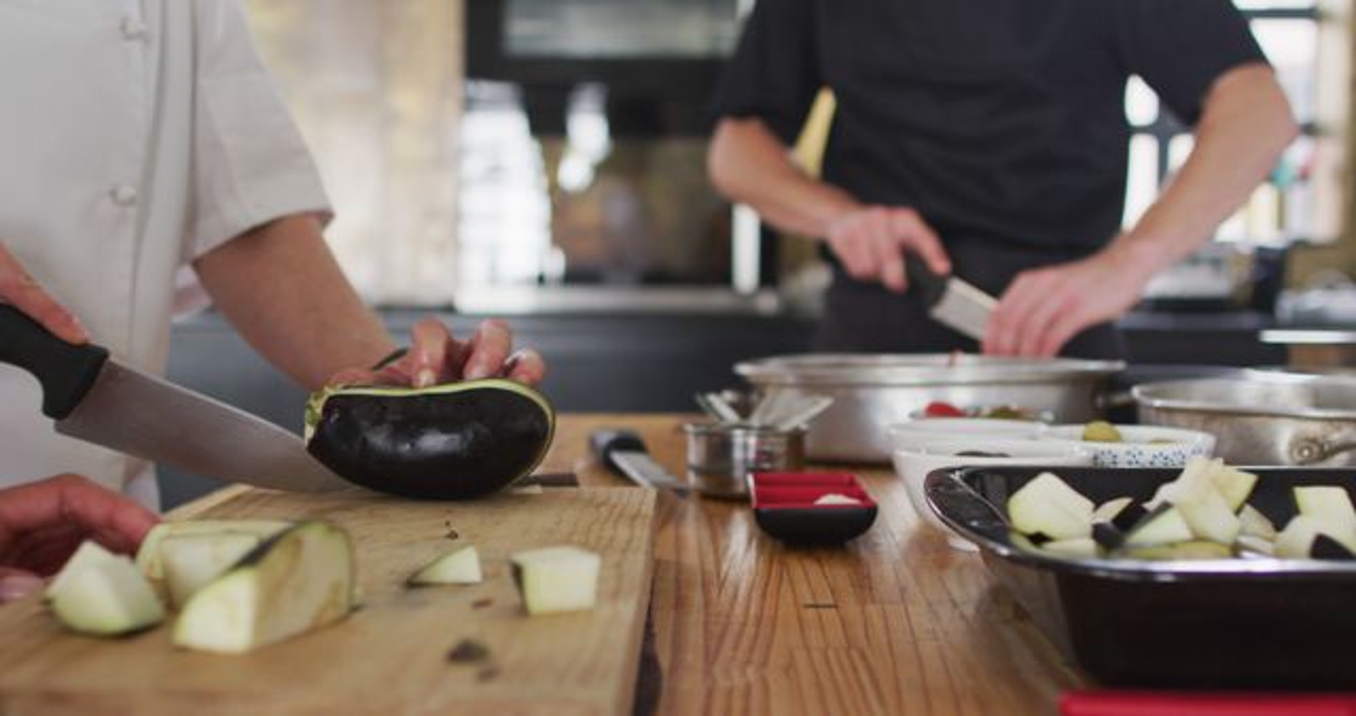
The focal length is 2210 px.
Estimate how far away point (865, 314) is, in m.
2.378
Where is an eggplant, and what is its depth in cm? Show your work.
Position in the image: (431, 437)
Opposite edges: (306, 437), (554, 433)
Size in the image = √((554 − 306)² + (437 − 433)²) = 248 px
Real size ≈ 15.5 cm
Depth = focal length × real size / size in the image = 2210 × 15.5 / 248 = 138.1 cm
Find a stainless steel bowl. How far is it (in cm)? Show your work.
Position in the image: (918, 388)
Opposite edges: (736, 371), (1121, 367)
Size in the image = √((1121 − 736)² + (371 − 367)²) = 385 px
Real size ≈ 31.6 cm
Depth = focal length × real size / size in the image = 2210 × 31.6 / 385 = 181.4 cm
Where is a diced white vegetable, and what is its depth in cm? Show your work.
Position in the image: (274, 592)
Opposite edges: (174, 642), (352, 551)
Size in the image = √((352 − 174)² + (642 − 551)²) = 200 px
Real size ≈ 9.6 cm
Depth = focal length × real size / size in the image = 2210 × 9.6 / 200 = 106.1 cm
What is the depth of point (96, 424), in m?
1.456
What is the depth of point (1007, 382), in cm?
181.4
